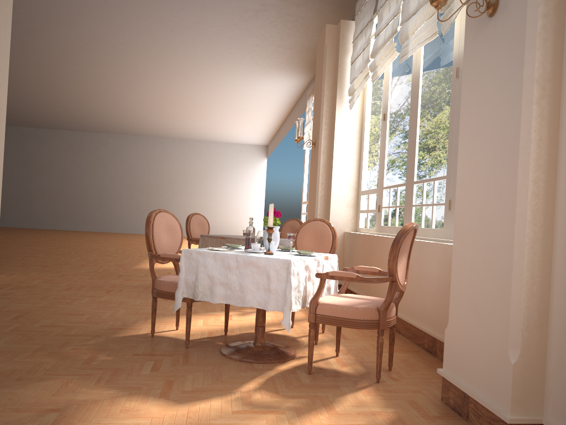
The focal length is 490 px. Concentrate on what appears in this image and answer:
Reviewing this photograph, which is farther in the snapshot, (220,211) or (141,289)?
(220,211)

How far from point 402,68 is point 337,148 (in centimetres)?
148

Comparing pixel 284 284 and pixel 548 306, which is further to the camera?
pixel 284 284

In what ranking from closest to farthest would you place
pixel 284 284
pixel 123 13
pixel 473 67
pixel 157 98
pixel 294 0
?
pixel 473 67 → pixel 284 284 → pixel 294 0 → pixel 123 13 → pixel 157 98

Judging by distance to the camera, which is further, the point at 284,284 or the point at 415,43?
the point at 415,43

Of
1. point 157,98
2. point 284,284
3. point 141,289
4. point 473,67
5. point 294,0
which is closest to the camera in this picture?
point 473,67

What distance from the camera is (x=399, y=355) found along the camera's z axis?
135 inches

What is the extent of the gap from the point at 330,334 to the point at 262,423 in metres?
1.86

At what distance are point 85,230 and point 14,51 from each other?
35.6 feet

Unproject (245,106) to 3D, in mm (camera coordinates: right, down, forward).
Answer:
(-1055, -3115, 13656)

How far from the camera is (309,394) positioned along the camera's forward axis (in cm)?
256

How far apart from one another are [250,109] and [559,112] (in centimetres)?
1243

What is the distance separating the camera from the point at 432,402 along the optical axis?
100 inches

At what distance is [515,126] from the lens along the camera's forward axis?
206cm

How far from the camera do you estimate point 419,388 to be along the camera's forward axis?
9.01ft

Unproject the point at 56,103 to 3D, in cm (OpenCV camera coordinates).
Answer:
(-678, -344, 1464)

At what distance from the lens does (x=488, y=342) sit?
7.09 ft

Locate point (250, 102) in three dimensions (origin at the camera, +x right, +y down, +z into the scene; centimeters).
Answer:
(-87, -311, 1317)

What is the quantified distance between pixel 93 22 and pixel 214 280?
687 cm

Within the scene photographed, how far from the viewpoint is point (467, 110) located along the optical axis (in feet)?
8.10

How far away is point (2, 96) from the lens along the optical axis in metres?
6.09

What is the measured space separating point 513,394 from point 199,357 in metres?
1.85

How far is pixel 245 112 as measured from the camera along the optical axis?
14374 mm
